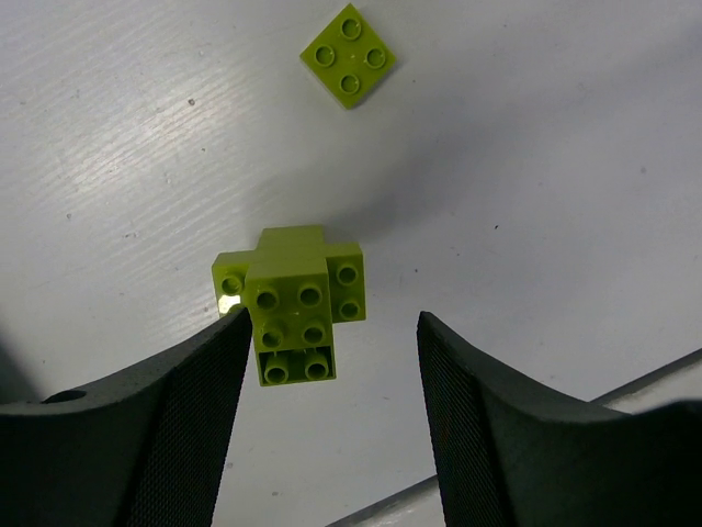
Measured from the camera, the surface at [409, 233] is 23.7 cm away.
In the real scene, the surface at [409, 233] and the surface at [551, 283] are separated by 9.3 cm, point to point.
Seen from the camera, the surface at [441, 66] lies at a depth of 21.0 cm.
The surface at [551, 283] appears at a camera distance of 25.5 cm.
